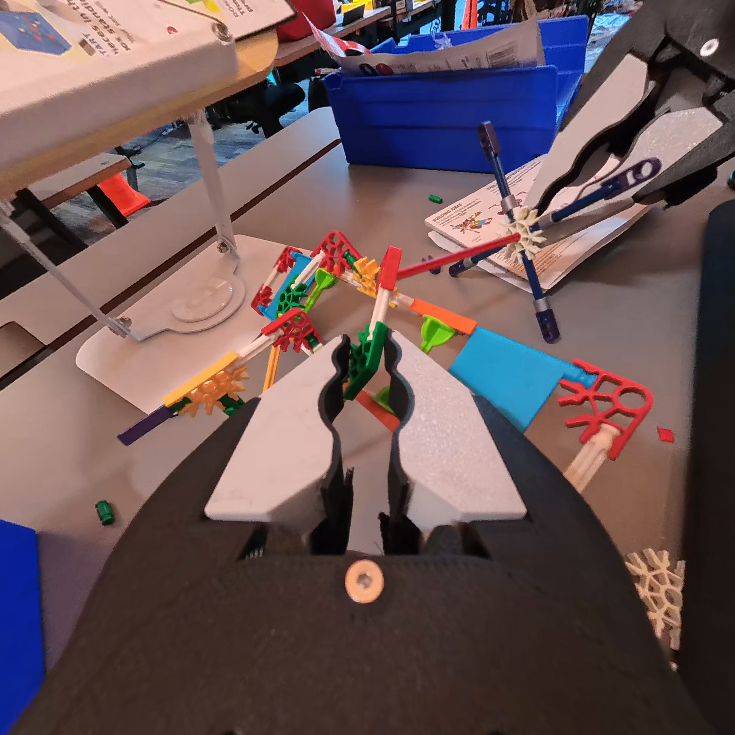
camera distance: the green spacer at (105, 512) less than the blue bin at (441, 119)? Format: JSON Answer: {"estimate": true}
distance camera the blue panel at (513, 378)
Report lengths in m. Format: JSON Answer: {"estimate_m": 0.112}
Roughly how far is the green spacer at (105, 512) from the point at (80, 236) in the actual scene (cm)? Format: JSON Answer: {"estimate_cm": 339.9}
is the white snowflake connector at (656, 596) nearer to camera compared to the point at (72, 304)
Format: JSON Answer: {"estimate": true}
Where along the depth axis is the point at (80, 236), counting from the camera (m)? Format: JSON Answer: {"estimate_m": 2.526}
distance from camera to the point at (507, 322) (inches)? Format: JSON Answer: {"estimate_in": 9.9}
